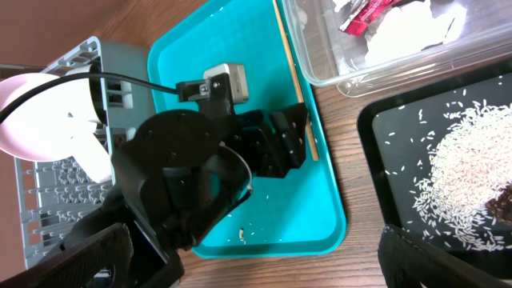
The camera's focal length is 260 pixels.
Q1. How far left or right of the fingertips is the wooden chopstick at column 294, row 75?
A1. The side-to-side move that centers the gripper on the wooden chopstick at column 294, row 75 is 5.3 cm right.

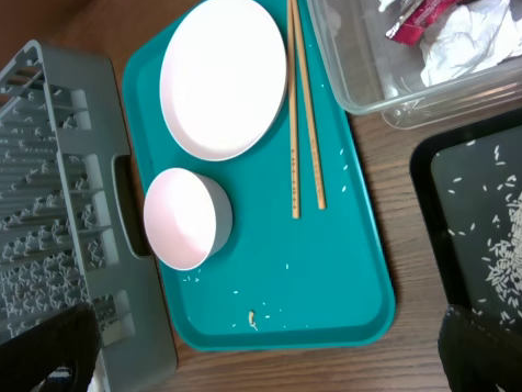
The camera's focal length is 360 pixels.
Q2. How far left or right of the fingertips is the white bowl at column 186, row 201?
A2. The side-to-side move that centers the gripper on the white bowl at column 186, row 201 is 10.7 cm left.

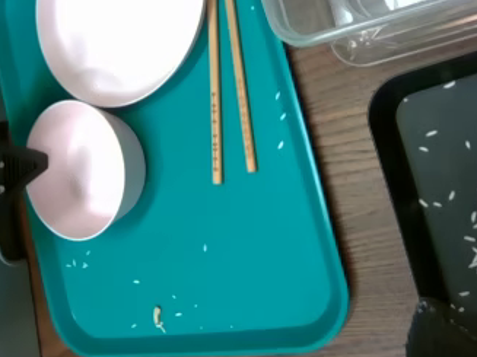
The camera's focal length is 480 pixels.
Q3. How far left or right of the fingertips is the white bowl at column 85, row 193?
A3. The side-to-side move that centers the gripper on the white bowl at column 85, row 193 is 9.3 cm left.

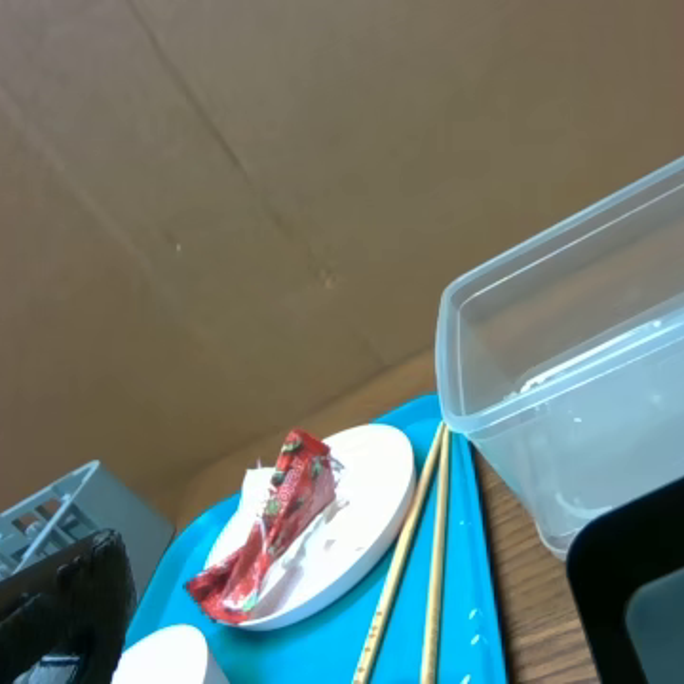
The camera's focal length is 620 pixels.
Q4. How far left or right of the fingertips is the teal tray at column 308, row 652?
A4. The side-to-side move that centers the gripper on the teal tray at column 308, row 652 is 7.0 cm left.

